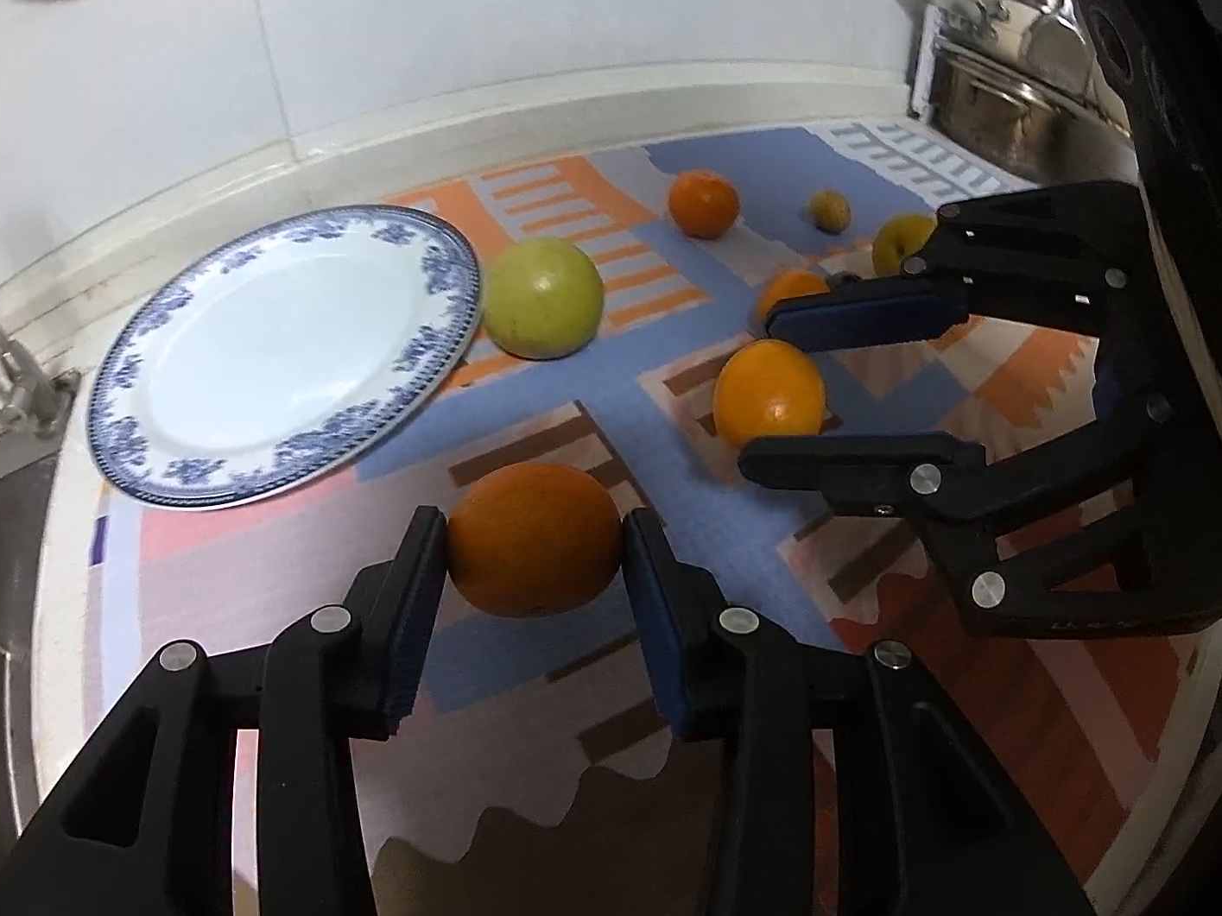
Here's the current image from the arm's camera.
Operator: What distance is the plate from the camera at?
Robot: 9.5 in
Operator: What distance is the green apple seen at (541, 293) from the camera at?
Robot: 7.6 in
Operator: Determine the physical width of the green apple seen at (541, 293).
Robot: 1.8 in
